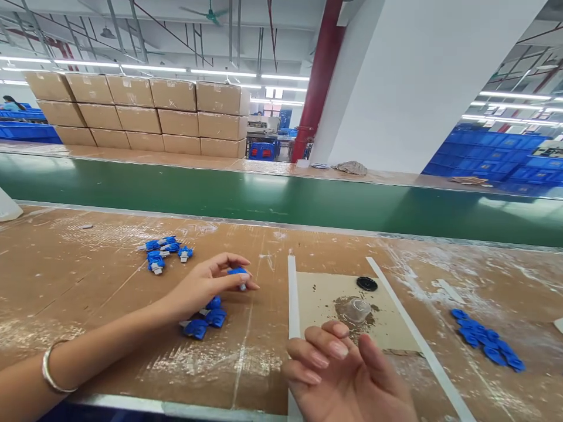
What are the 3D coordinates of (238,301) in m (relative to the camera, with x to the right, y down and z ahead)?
(-0.071, 0.195, 0.292)

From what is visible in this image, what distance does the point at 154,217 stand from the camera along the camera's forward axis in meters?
0.486

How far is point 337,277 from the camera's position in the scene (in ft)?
1.204

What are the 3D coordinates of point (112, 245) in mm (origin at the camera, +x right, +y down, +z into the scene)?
(-369, 99, 370)

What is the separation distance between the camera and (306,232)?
51.3 cm

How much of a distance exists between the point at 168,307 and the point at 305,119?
6.762ft

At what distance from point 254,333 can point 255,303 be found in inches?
2.03

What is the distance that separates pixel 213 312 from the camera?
254mm

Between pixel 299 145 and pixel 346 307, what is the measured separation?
6.481ft

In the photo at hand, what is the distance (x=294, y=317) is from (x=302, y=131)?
201.0 cm

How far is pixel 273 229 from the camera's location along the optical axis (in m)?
0.506

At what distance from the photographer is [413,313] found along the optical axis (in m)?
0.326

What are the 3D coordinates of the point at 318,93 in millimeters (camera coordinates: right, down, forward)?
(313, -1353, 1708)

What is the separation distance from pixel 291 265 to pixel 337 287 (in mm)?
95

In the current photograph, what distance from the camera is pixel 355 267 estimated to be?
0.408 meters

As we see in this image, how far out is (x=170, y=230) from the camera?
0.442 m

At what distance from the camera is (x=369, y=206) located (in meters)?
1.594
